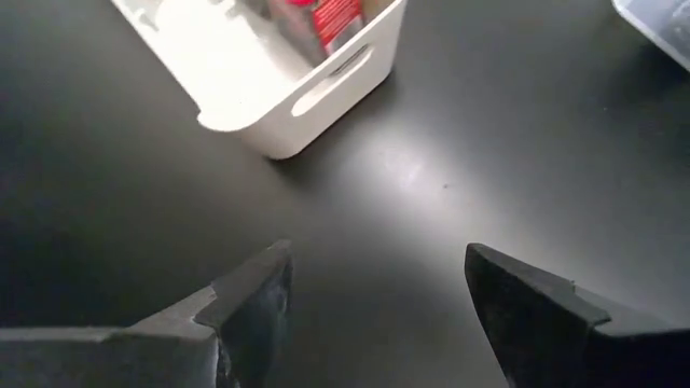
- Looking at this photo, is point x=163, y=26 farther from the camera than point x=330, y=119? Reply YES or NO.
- YES
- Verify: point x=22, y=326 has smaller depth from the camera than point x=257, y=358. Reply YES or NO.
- NO
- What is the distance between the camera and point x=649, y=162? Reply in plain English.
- It's roughly 22.1 cm from the lens.
